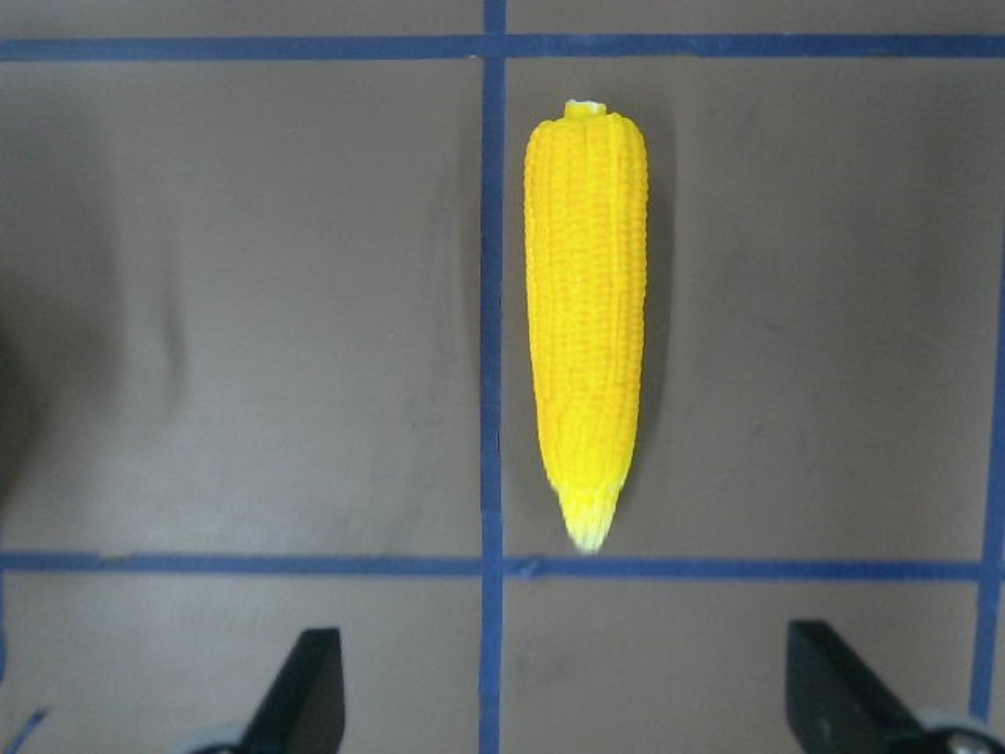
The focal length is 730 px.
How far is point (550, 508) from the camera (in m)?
0.342
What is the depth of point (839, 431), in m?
0.335
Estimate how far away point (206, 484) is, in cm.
34.4
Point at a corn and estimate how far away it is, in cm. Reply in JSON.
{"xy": [586, 316], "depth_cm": 28.7}
